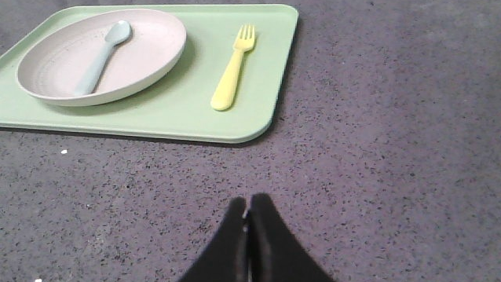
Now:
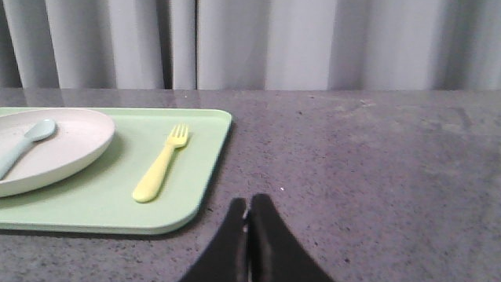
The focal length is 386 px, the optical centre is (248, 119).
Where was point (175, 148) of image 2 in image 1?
[244, 52]
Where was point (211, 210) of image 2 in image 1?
[283, 120]
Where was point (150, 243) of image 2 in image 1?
[232, 150]
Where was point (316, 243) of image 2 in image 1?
[382, 156]
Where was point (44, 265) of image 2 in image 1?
[148, 168]
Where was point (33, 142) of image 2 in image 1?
[114, 46]
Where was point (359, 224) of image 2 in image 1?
[427, 137]
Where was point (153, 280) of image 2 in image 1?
[238, 185]
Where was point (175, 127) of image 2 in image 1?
[242, 28]
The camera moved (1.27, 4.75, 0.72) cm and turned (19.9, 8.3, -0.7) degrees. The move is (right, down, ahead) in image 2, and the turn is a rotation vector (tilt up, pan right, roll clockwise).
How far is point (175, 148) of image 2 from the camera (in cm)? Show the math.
Same point in image 1: (244, 52)
Lens distortion: small
With the camera's turn undone = (244, 52) rotated by (-19.9, -8.3, 0.7) degrees = (187, 187)
Shift in y = 187 − 148 = 39 px
Pixels from centre = 187 − 119 = 68 px
Depth = (focal length × move down − pixels from centre × move ahead) ÷ shift = (386 × 4.75 − 68 × 0.72) ÷ 39 = (1833.5 − 48.96) ÷ 39 = 1784.54 ÷ 39 = 45.8 cm
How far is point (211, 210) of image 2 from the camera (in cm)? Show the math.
Same point in image 1: (283, 120)
Lens distortion: small
With the camera's turn undone = (283, 120) rotated by (-19.9, -8.3, 0.7) degrees = (226, 260)
Shift in y = 260 − 210 = 50 px
Pixels from centre = 260 − 119 = 141 px
Depth = (focal length × move down − pixels from centre × move ahead) ÷ shift = (386 × 4.75 − 141 × 0.72) ÷ 50 = (1833.5 − 101.52) ÷ 50 = 1731.98 ÷ 50 = 34.6 cm
